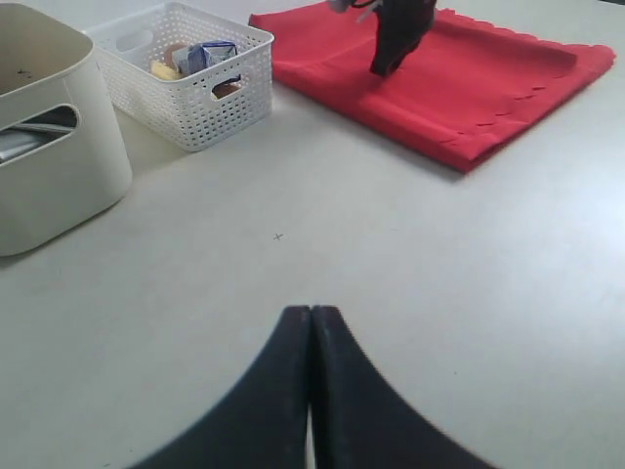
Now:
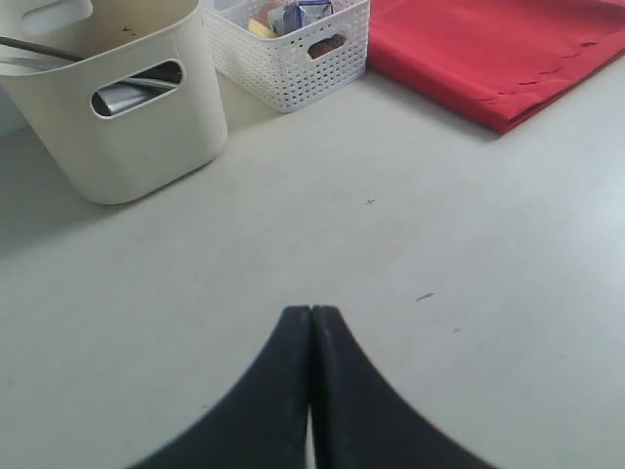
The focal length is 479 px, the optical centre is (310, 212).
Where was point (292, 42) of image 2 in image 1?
[195, 83]
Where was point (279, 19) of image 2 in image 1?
[184, 59]
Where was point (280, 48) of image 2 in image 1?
[183, 89]
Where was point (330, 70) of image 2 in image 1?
[236, 109]
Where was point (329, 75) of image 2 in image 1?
[236, 114]
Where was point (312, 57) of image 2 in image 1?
[217, 97]
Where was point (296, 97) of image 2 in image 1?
[203, 136]
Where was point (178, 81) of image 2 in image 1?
[73, 125]
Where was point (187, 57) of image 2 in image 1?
[81, 101]
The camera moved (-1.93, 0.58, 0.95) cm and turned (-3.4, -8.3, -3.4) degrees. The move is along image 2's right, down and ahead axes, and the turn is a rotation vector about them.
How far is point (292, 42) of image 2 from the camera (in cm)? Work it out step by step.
In image 1: (195, 83)
Lens distortion: small
With the camera's turn undone = (195, 83) rotated by (3.4, 8.3, 3.4) degrees = (274, 51)
Parallax in x = 274 - 292 = -18 px
Pixels from centre = 274 - 310 = -36 px
Depth = (focal length * move right - pixels from centre * move ahead) / parallax = (479 * (-1.93) - (-36) * 0.95) / (-18) = (-924.47 - (-34.2)) / (-18) = -890.27 / (-18) = 49.5 cm
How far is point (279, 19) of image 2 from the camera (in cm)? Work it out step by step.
In image 1: (184, 59)
Lens distortion: small
With the camera's turn undone = (184, 59) rotated by (3.4, 8.3, 3.4) degrees = (264, 26)
Parallax in x = 264 - 279 = -15 px
Pixels from centre = 264 - 310 = -46 px
Depth = (focal length * move right - pixels from centre * move ahead) / parallax = (479 * (-1.93) - (-46) * 0.95) / (-15) = (-924.47 - (-43.7)) / (-15) = -880.77 / (-15) = 58.7 cm
